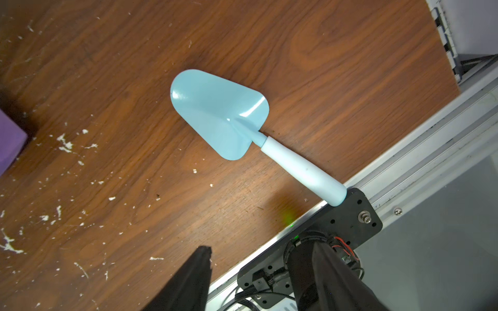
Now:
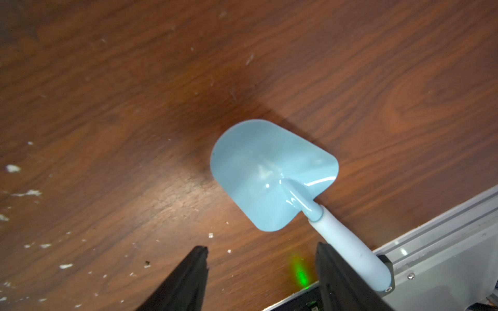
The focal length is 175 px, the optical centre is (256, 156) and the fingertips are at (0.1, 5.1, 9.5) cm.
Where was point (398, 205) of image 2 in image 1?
[346, 132]
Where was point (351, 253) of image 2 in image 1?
[297, 168]
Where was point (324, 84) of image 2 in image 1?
[240, 47]
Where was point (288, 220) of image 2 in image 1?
[245, 150]
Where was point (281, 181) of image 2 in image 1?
[229, 119]
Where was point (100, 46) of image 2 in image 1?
[117, 57]
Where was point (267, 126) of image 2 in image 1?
[200, 74]
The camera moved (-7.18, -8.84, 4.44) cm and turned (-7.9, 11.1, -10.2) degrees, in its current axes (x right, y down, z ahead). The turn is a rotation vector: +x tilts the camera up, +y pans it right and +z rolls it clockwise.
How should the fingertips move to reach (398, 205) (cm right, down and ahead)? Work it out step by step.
In image 1: (346, 132)
Lens distortion: small
Without the rotation = (346, 132) rotated by (7.9, -11.1, 10.2) degrees = (313, 122)
Parallax in x = 313 - 398 = -85 px
Pixels from centre = 313 - 256 = 57 px
Depth = (focal length * move right - pixels from centre * move ahead) / parallax = (175 * (-7.18) - 57 * 4.44) / (-85) = (-1256.5 - 253.08) / (-85) = -1509.58 / (-85) = 17.8 cm
Right of the camera ≈ 14.3 cm
Down from the camera ≈ 4.6 cm
Offset = (right, down, depth) - fingertips = (14.3, 4.6, 17.8) - (0.1, 5.1, 9.5) = (14.2, -0.5, 8.3) cm
Between the fingers? no
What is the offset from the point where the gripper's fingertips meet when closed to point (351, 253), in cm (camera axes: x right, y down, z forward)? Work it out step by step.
In image 1: (297, 168)
Lens distortion: small
Without the rotation = (297, 168) rotated by (7.9, -11.1, 10.2) degrees = (262, 148)
Parallax in y = 148 - 253 = -105 px
Pixels from centre = 148 - 156 = -8 px
Depth = (focal length * move down - pixels from centre * move ahead) / parallax = (175 * (-8.84) - (-8) * 4.44) / (-105) = (-1547 - (-35.52)) / (-105) = -1511.48 / (-105) = 14.4 cm
Right of the camera ≈ 7.8 cm
Down from the camera ≈ 7.5 cm
Offset = (right, down, depth) - fingertips = (7.8, 7.5, 14.4) - (0.1, 5.1, 9.5) = (7.7, 2.4, 4.9) cm
Between the fingers? no
